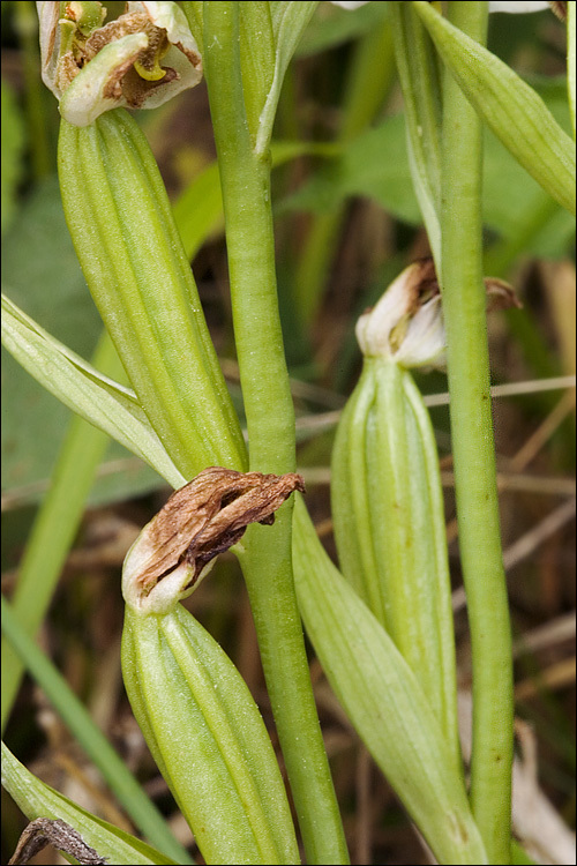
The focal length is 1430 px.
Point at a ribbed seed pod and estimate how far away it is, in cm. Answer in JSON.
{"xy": [397, 492], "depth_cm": 9.9}
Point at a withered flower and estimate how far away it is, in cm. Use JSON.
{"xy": [199, 531], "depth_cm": 8.3}
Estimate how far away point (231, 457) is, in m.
0.09
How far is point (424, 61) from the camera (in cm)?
9.7
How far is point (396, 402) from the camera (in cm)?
10.1
